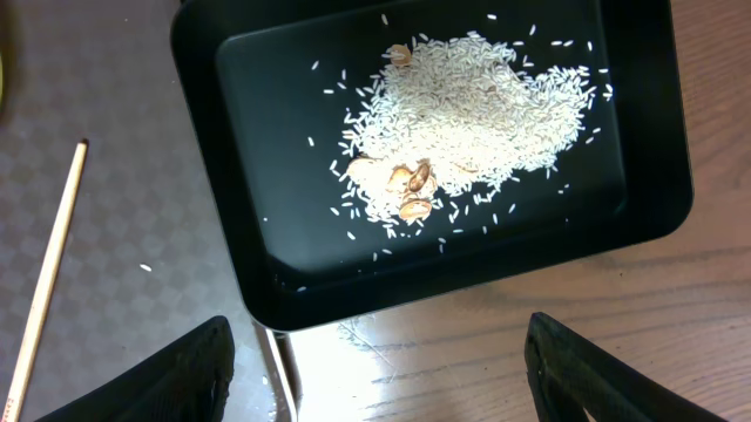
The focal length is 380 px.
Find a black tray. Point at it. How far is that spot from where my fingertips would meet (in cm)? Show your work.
Where the fingertips would meet: pixel (371, 349), depth ≈ 9.5 cm
Black tray: pixel (249, 45), depth ≈ 23.3 cm
Forward = object depth - fingertip depth = 23.3 - 9.5 = 13.8 cm
Right of the fingertips ≈ -7.5 cm
Down from the fingertips ≈ -13.6 cm
Straight-line distance = √(forward² + right² + down²) = √(13.8² + (-7.5)² + (-13.6)²) = 20.8 cm
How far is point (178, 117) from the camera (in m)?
0.23
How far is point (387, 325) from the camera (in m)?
0.26
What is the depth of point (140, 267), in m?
0.24
